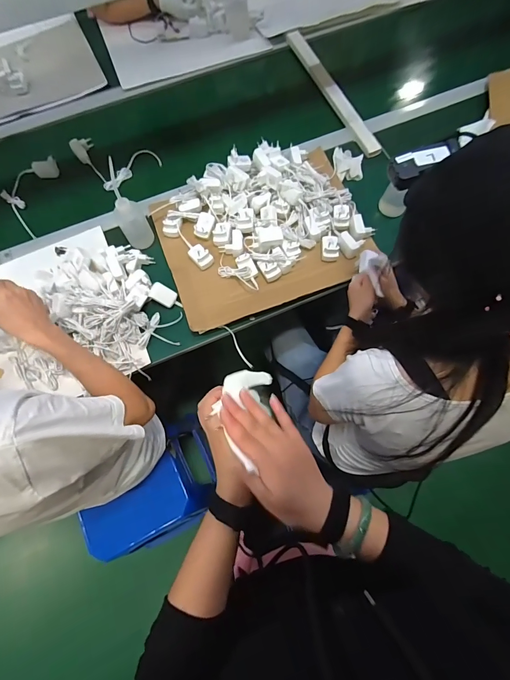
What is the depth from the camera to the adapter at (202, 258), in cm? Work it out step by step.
Opposite edges: (192, 246), (210, 266)
Actual size parallel to the image plane ≈ 6.8 cm
Apparent size = √((210 − 192)² + (266 − 246)²) = 27 px
Focal length ≈ 340 px
Depth = focal length × actual size ÷ apparent size = 340 × 6.8 ÷ 27 = 85.6 cm
